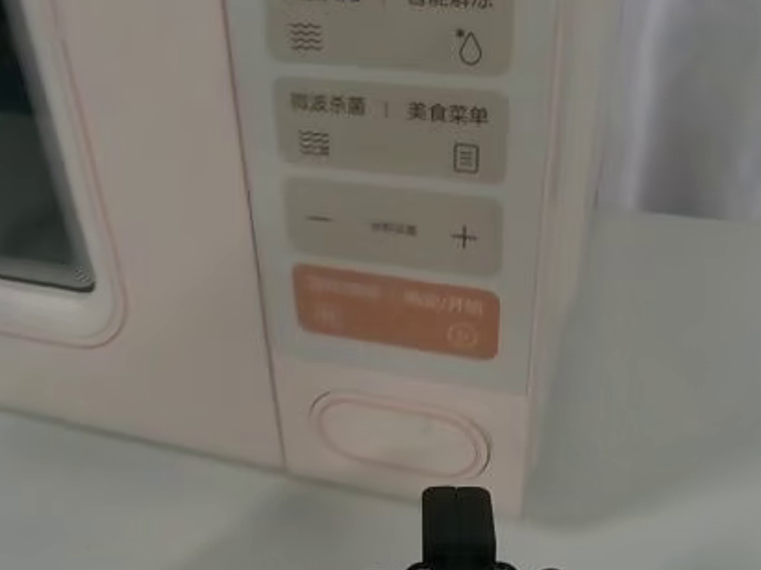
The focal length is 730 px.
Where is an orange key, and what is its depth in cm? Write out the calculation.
Position in the image: (393, 319)
Edge pixels: (294, 296), (498, 327)
Apparent size = sqrt((498 - 294)^2 + (327 - 296)^2) = 206 px
True size: about 5.9 cm
Distance = focal length * true size / apparent size = 730 * 5.9 / 206 = 20.9 cm
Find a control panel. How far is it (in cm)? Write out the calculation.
Position in the image: (393, 160)
Edge pixels: (236, 78), (554, 102)
Apparent size = sqrt((554 - 236)^2 + (102 - 78)^2) = 319 px
True size: about 7.8 cm
Distance = focal length * true size / apparent size = 730 * 7.8 / 319 = 17.8 cm
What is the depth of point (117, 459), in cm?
27.4
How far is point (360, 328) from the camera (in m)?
0.21
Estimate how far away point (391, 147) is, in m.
0.18
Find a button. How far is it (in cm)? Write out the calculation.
Position in the image: (399, 441)
Edge pixels: (313, 417), (486, 454)
Apparent size = sqrt((486 - 313)^2 + (454 - 417)^2) = 177 px
True size: about 5.6 cm
Distance = focal length * true size / apparent size = 730 * 5.6 / 177 = 23.1 cm
